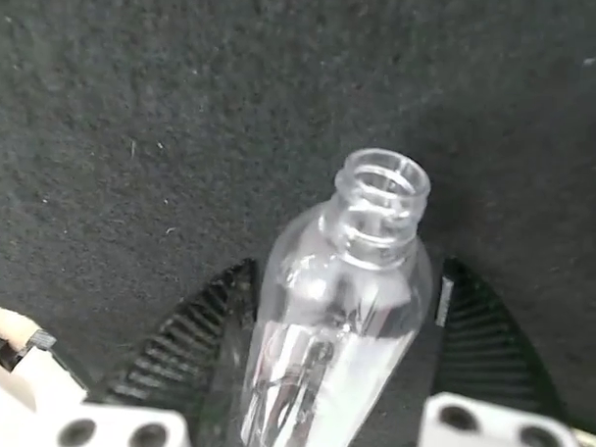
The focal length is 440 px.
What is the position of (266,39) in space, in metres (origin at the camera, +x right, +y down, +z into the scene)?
(-0.008, -0.044, 0.106)

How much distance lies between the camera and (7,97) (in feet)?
0.448

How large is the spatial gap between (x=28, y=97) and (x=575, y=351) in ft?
0.604

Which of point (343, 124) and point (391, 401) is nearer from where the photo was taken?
point (343, 124)

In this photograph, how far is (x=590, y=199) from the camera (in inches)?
4.31

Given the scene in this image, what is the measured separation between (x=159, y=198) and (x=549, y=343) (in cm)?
13.1

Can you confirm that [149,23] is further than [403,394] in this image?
No

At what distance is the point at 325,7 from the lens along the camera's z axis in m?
0.099

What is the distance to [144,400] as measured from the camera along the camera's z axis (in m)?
0.083

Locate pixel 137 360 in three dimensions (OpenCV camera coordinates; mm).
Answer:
(-33, 28, 93)

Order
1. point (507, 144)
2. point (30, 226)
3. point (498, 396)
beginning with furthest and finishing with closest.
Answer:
1. point (30, 226)
2. point (507, 144)
3. point (498, 396)

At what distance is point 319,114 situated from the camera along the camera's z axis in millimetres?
114

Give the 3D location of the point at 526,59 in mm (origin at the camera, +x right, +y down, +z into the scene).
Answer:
(49, -35, 95)

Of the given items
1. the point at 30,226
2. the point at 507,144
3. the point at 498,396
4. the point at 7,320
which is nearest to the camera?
the point at 498,396

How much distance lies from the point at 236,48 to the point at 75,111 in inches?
2.24

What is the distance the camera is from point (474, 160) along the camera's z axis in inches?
4.36

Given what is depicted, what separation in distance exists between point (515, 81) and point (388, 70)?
0.028 m

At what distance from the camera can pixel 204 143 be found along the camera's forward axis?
5.02 inches

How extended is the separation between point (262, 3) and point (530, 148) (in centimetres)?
7.1

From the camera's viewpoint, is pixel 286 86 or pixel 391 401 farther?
pixel 391 401

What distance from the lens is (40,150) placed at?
0.477ft

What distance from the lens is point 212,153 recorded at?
12.9 centimetres

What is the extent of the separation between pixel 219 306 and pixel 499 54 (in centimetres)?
8.6
